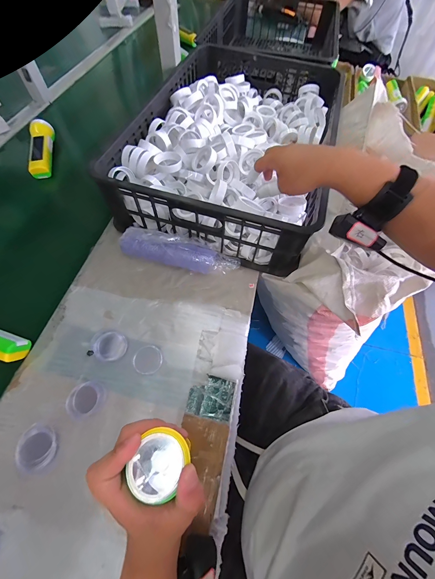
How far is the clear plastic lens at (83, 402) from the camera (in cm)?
35.1
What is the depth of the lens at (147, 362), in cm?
38.9
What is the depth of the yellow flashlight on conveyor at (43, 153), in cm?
60.0
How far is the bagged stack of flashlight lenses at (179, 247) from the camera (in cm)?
45.8
